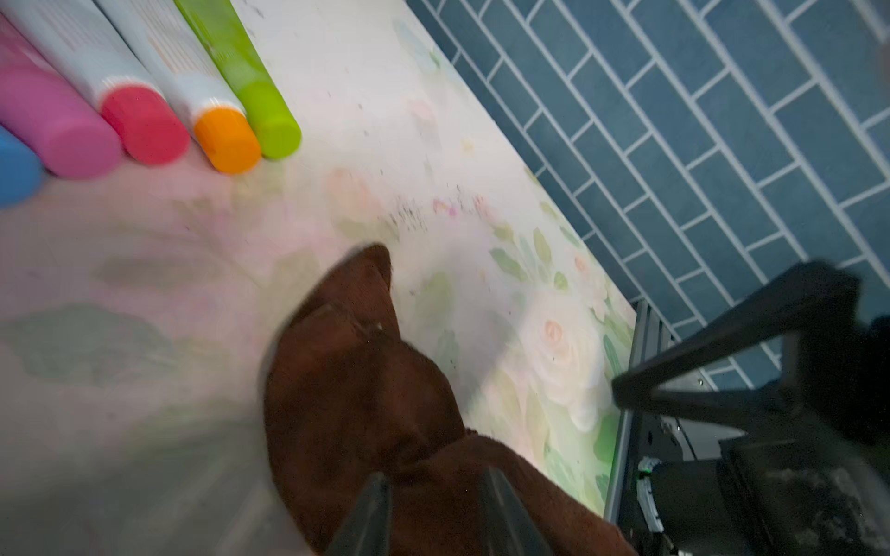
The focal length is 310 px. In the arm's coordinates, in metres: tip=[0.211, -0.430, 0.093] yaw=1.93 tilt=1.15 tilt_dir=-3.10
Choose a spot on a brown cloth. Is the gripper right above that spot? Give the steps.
Brown cloth: at (363, 413)
Where the gripper would land: (345, 483)
Error right in the picture ≈ -0.001 m
Error up in the picture ≈ 0.027 m
Picture right, in the arm's axes = (cos(yaw), sin(yaw)) = (cos(1.93), sin(1.93)) = (-0.352, 0.936)
Picture up, in the arm's axes = (-sin(yaw), cos(yaw)) = (-0.936, -0.352)
Move = error right · picture right + error up · picture up = -0.001 · (-0.352, 0.936) + 0.027 · (-0.936, -0.352) = (-0.025, -0.010) m
Goal = tip + move = (0.211, -0.430) + (-0.025, -0.010) = (0.186, -0.440) m
Distance to move = √((-0.025)² + (-0.010)²) = 0.027 m
Lined up (within 0.02 m)? 0.027 ≥ 0.02, so no
